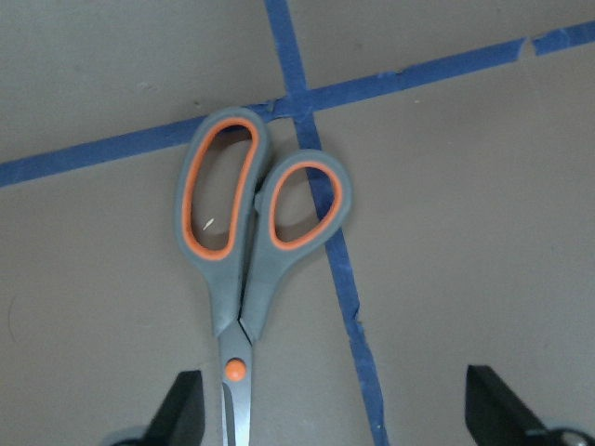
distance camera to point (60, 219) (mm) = 189
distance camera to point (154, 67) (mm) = 186
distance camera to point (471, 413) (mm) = 142
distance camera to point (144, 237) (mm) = 194
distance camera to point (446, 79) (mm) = 200
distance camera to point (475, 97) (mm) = 202
